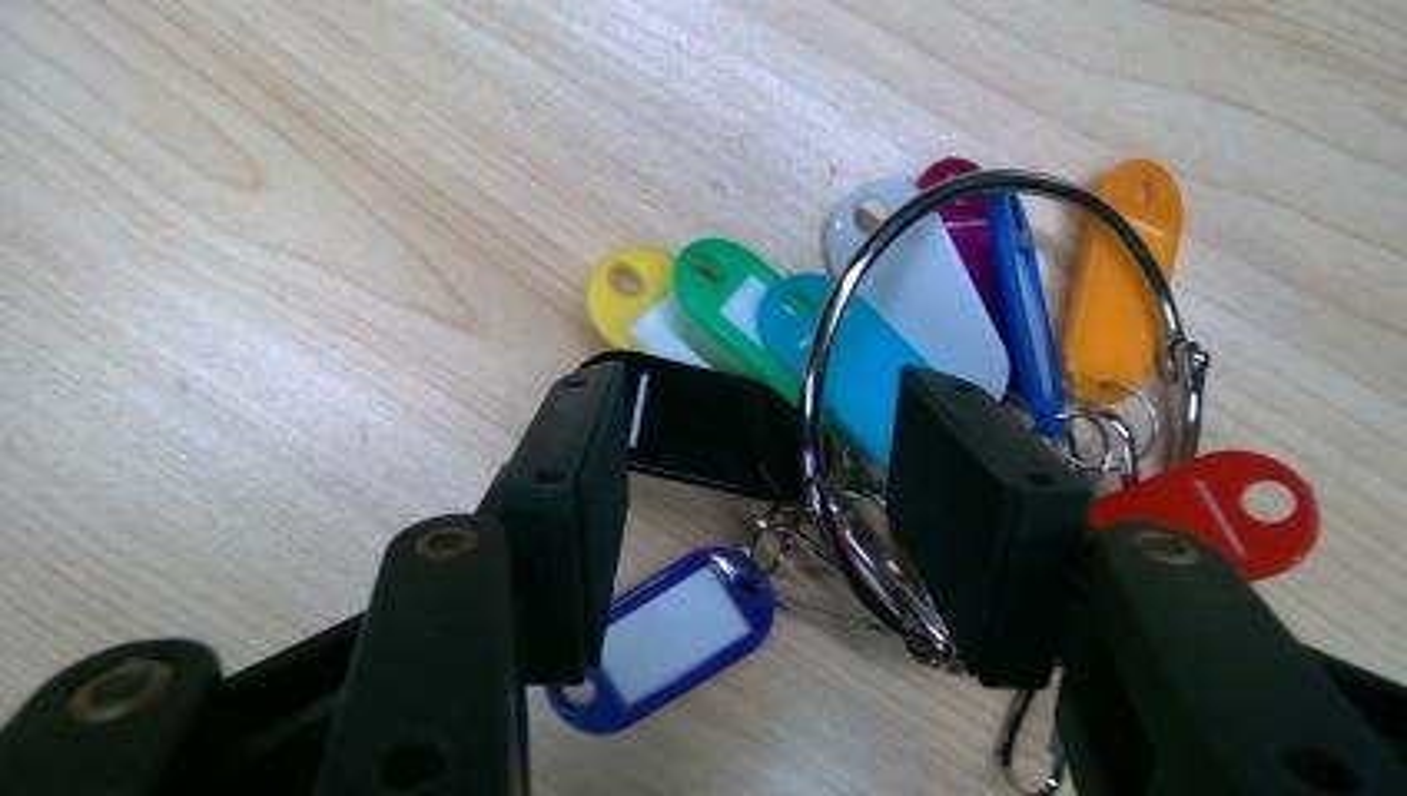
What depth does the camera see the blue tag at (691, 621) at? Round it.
13 centimetres.
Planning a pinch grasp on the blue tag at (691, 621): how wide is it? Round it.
2 centimetres.
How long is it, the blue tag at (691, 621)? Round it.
5 centimetres.
